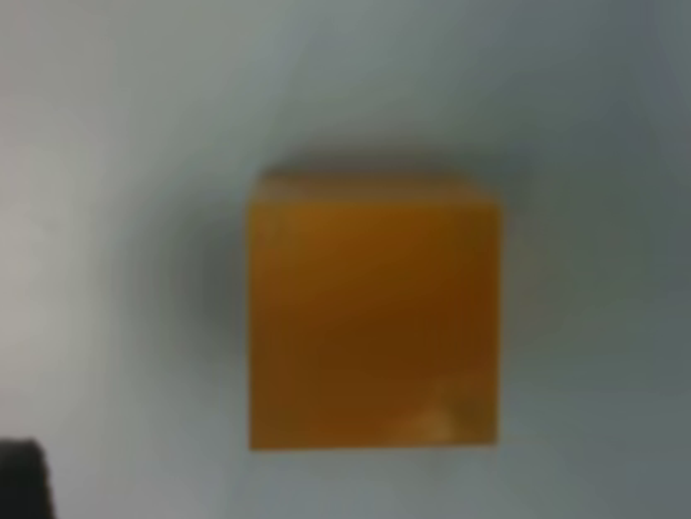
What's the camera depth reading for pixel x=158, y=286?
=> It's roughly 7.5 inches from the lens.
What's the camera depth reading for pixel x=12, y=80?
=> It's roughly 7.2 inches from the lens.
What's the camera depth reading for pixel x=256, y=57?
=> It's roughly 7.3 inches from the lens.
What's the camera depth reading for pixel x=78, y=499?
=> It's roughly 7.7 inches from the lens.
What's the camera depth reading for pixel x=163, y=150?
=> It's roughly 7.3 inches from the lens.
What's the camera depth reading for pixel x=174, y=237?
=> It's roughly 7.4 inches from the lens.
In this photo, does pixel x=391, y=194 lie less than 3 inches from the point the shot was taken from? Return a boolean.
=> false
